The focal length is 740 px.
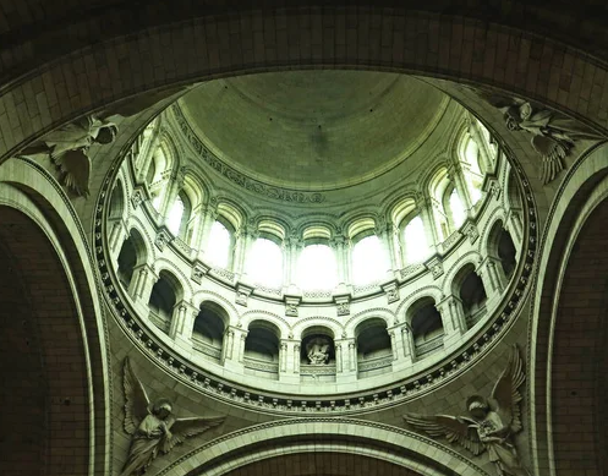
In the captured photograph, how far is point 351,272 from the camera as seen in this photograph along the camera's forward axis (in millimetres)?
22781

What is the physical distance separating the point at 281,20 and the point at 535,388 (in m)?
9.95

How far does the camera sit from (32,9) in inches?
357

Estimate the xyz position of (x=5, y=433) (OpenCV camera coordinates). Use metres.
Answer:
(-6.56, 4.30, 16.29)

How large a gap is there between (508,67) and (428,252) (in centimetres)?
1203

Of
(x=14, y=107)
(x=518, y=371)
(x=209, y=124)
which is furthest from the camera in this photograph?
(x=209, y=124)

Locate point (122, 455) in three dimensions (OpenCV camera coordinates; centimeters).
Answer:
(-403, 485, 1653)

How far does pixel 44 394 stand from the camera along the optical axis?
52.3 feet

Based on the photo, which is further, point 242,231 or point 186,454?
point 242,231

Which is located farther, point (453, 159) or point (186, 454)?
point (453, 159)

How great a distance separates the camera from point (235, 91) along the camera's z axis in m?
25.8

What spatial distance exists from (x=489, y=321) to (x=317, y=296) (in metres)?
6.08

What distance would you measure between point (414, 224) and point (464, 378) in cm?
673

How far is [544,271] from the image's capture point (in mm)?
14907

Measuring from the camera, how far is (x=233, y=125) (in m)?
25.5

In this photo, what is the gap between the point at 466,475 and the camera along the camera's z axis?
16387mm

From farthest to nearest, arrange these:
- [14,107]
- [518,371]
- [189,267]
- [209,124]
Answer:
[209,124] > [189,267] > [518,371] > [14,107]

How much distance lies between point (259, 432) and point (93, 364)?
4.36 metres

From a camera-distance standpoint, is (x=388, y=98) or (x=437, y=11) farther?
(x=388, y=98)

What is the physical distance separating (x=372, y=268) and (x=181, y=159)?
6.69 m

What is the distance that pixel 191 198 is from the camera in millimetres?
22791

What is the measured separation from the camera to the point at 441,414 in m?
17.4

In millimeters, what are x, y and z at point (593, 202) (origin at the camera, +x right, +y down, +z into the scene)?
(5001, -612, 12861)
